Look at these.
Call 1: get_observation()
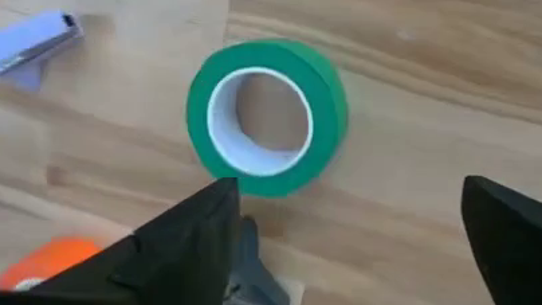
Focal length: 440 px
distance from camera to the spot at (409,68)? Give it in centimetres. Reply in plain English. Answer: Estimated at 16.7 cm.
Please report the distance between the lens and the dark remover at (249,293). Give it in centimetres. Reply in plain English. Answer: 20.6 cm or so.
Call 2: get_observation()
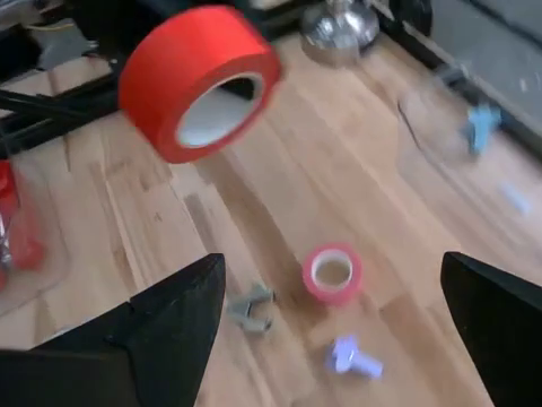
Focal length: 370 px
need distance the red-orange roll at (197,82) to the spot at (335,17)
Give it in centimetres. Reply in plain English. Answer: About 52.7 cm, straight-line.
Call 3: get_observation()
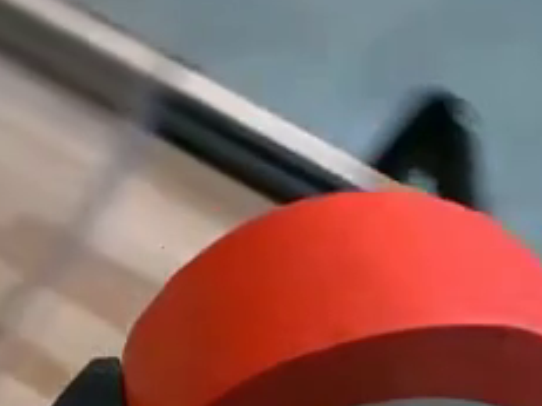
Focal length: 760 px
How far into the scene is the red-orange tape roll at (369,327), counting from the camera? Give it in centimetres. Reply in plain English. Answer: Its depth is about 7.5 cm.
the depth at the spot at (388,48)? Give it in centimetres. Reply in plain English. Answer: It's about 154.9 cm away.
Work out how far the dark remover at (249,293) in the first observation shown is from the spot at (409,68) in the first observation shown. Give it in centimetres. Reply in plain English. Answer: 12.4 cm
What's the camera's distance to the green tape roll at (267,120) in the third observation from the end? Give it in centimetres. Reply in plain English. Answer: I'd estimate 19.3 cm.
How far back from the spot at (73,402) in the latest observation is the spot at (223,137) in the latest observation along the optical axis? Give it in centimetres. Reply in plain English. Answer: Around 30.9 cm deeper.
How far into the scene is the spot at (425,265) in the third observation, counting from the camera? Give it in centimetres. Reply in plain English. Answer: The depth is 8.3 cm.
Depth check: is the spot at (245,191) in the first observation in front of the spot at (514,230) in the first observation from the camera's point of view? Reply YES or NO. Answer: NO
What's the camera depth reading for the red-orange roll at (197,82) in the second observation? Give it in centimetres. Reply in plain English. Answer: Looks like 12.7 cm.
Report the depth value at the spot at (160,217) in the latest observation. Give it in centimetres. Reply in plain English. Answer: The spot at (160,217) in the latest observation sits about 37.8 cm away.
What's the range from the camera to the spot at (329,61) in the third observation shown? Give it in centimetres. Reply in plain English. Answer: Around 150.9 cm.
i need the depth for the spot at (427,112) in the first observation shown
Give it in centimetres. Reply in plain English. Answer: Roughly 17.0 cm from the viewpoint.
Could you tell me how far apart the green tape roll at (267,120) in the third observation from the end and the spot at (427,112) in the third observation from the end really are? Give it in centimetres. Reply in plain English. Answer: It's about 6.8 cm.
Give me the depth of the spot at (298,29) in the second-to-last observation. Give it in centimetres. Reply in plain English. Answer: Maybe 65.6 cm.
